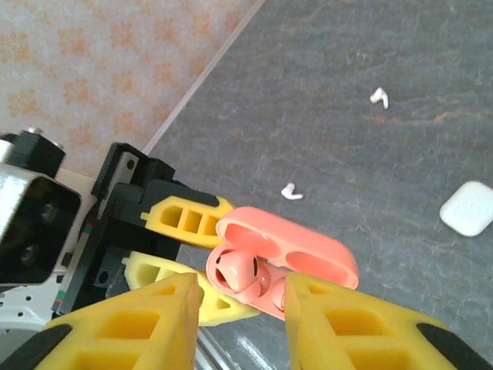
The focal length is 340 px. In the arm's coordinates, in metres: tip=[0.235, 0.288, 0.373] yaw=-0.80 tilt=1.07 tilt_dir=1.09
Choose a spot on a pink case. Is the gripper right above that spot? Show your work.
Pink case: at (280, 241)
Spot straight below the gripper: (402, 338)
Error right in the picture ≈ -0.002 m
Error up in the picture ≈ 0.023 m
Picture right, in the arm's axes = (cos(yaw), sin(yaw)) = (cos(-0.80), sin(-0.80)) = (0.697, -0.717)
Picture up, in the arm's axes = (-sin(yaw), cos(yaw)) = (0.717, 0.697)
Move = error right · picture right + error up · picture up = -0.002 · (0.697, -0.717) + 0.023 · (0.717, 0.697) = (0.015, 0.017) m
Goal = tip + move = (0.235, 0.288) + (0.015, 0.017) = (0.250, 0.305) m
Length of the move = √(0.015² + 0.017²) = 0.023 m
Lined up (within 0.02 m)? 0.023 ≥ 0.02, so no
